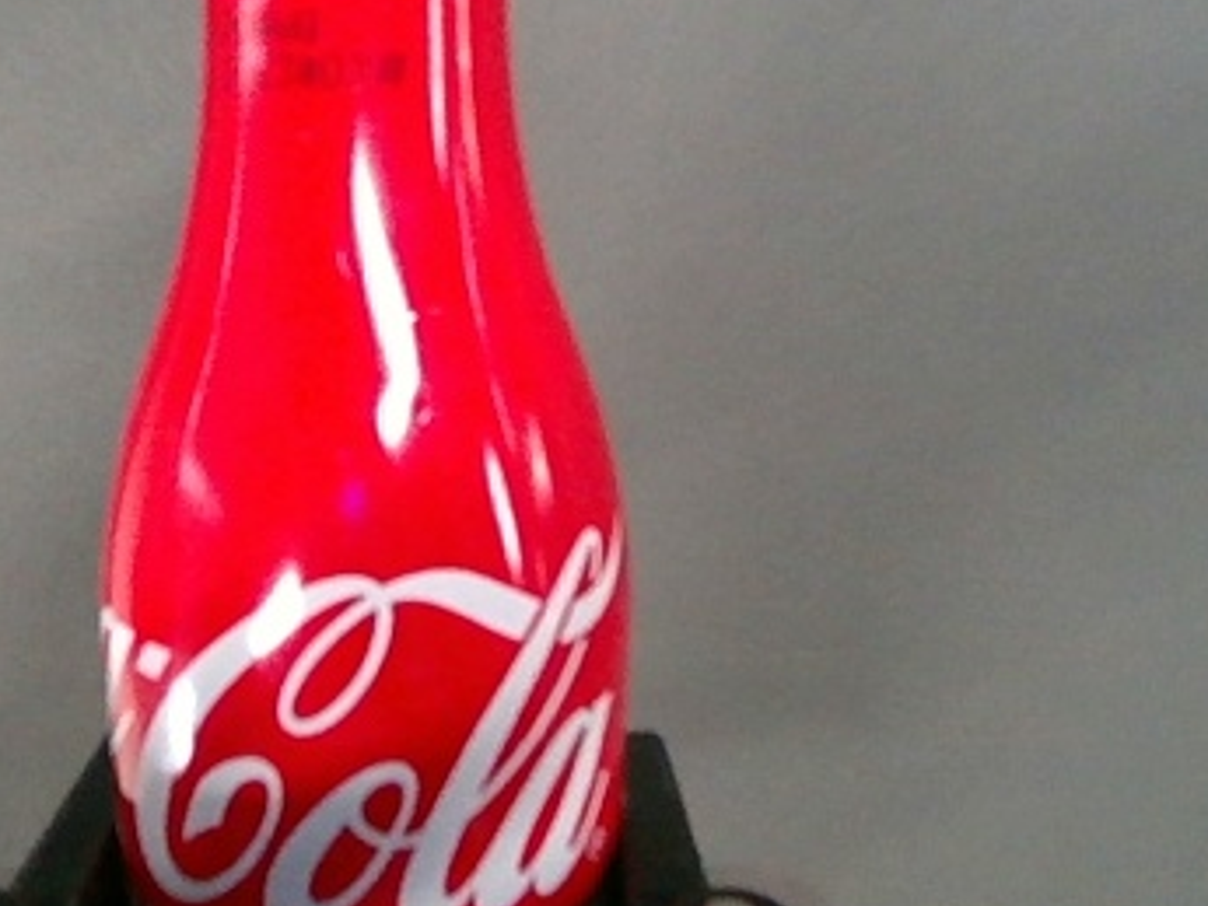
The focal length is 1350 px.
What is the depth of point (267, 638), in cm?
10.8
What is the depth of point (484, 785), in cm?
11.1
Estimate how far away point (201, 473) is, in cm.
11.0
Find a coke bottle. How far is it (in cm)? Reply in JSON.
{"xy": [369, 571], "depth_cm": 10.6}
